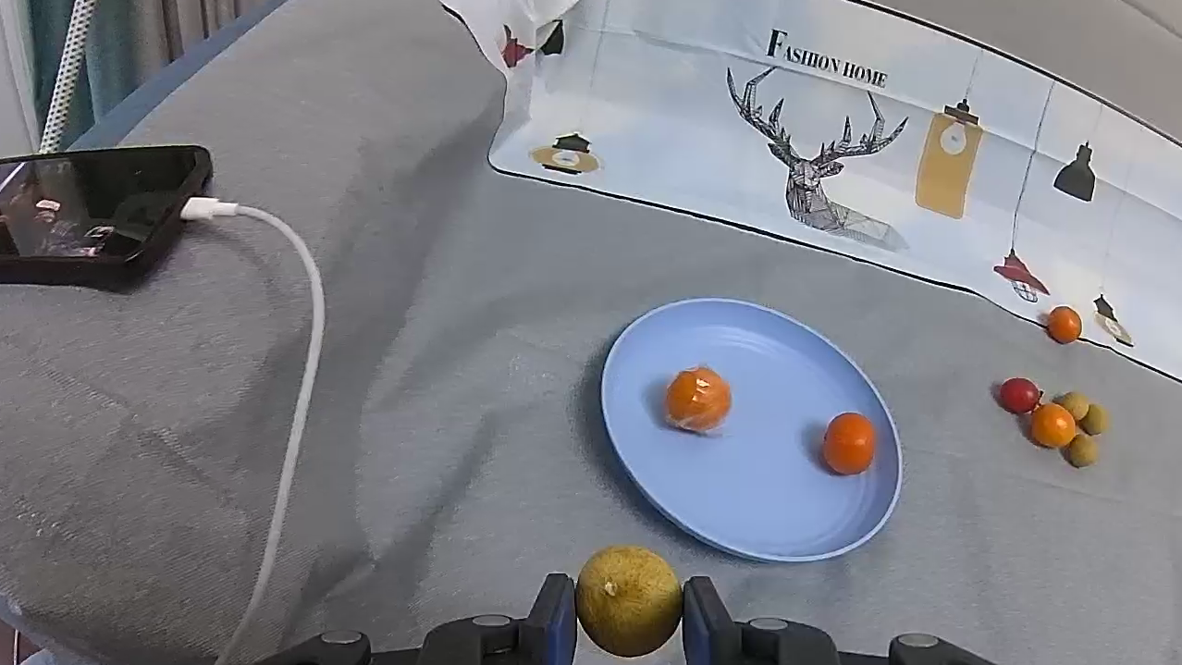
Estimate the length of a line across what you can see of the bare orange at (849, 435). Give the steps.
Actual size: about 3.9 cm
Opposite edges: (849, 412), (849, 475)
Size in pixels = 475 - 412 = 63 px
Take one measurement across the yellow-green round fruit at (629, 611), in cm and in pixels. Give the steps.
Actual size: about 2.3 cm
Opposite edges: (629, 545), (629, 658)
Size in pixels = 658 - 545 = 113 px
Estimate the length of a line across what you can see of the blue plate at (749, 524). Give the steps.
Actual size: about 19.9 cm
Opposite edges: (619, 334), (879, 529)
Size in pixels = sqrt((879 - 619)^2 + (529 - 334)^2) = 325 px
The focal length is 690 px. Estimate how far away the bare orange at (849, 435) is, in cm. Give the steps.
Depth = focal length * actual size / size in pixels = 690 * 3.9 / 63 = 42.7 cm
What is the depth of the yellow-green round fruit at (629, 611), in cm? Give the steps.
Depth = focal length * actual size / size in pixels = 690 * 2.3 / 113 = 14.0 cm
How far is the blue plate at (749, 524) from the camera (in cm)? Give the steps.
Depth = focal length * actual size / size in pixels = 690 * 19.9 / 325 = 42.2 cm
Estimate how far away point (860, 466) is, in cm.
41.4
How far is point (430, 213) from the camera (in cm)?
41.0
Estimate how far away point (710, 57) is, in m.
0.61
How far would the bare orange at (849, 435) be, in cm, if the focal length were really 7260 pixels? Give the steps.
Depth = focal length * actual size / size in pixels = 7260 * 3.9 / 63 = 449.4 cm
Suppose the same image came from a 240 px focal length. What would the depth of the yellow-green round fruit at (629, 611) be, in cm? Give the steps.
Depth = focal length * actual size / size in pixels = 240 * 2.3 / 113 = 4.9 cm
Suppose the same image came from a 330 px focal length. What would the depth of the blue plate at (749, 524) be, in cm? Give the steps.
Depth = focal length * actual size / size in pixels = 330 * 19.9 / 325 = 20.2 cm
